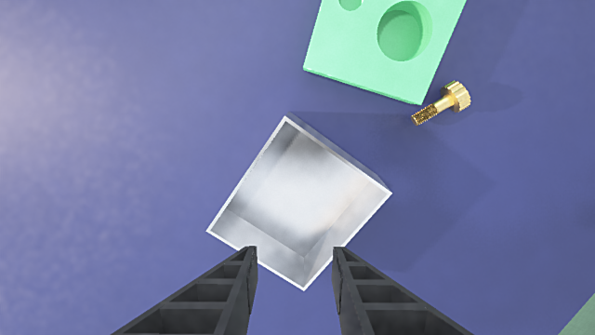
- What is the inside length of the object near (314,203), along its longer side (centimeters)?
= 8.8
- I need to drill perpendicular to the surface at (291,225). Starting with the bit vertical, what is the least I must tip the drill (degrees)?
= 0
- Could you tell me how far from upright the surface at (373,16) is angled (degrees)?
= 90
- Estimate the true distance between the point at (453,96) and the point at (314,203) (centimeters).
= 11.6
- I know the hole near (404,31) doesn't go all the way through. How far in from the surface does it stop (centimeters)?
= 1.7
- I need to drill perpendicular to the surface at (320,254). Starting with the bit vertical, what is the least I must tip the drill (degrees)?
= 90
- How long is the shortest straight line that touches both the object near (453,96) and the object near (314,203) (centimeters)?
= 4.2
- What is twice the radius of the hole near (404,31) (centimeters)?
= 3.1
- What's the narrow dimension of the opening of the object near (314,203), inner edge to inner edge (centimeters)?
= 7.6
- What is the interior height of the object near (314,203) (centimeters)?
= 3.3
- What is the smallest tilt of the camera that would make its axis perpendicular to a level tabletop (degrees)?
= 17
